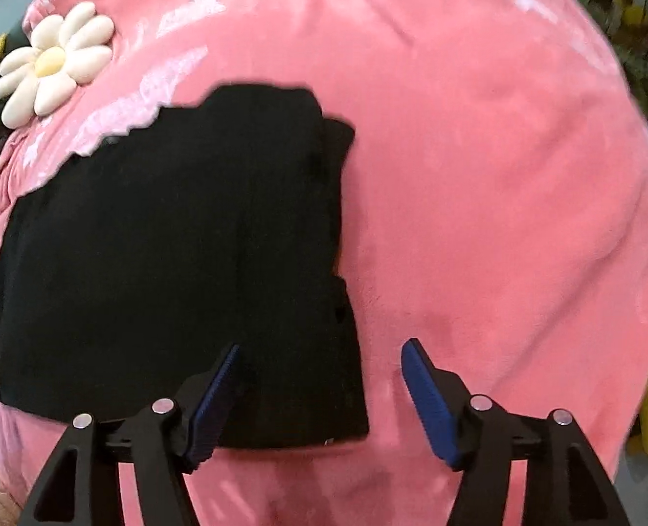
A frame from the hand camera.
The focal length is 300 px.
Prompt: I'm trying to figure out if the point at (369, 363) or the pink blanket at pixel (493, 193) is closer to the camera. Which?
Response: The point at (369, 363).

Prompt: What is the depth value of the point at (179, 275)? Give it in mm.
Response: 144 mm.

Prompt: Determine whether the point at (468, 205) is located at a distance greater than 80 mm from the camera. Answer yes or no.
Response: Yes.

